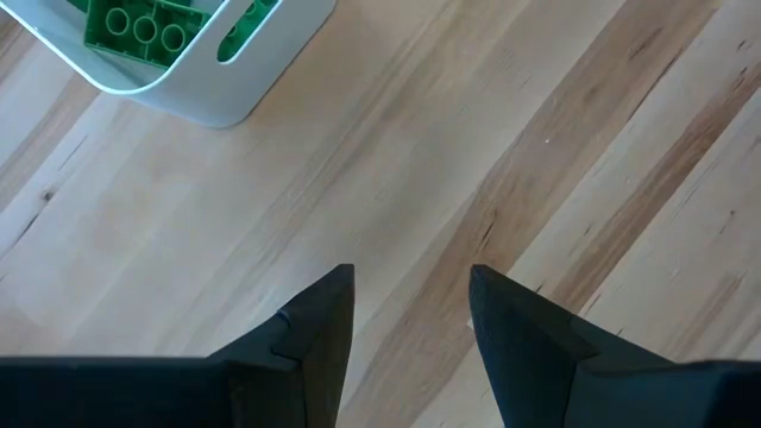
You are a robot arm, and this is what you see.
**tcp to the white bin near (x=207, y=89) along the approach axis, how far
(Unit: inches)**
3.8 in from the fingertips.

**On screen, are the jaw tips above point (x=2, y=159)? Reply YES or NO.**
NO.

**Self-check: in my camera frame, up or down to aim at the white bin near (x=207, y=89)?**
Camera frame says up.

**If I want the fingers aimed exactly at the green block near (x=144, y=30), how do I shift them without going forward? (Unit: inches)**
Shift it 5.3 in to the left and 3.1 in up.

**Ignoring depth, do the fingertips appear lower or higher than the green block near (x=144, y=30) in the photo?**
In the photo, the fingertips appear lower than the green block near (x=144, y=30).

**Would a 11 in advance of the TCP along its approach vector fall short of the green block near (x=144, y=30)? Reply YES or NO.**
NO.

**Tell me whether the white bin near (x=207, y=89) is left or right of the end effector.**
Left, judging by the image.

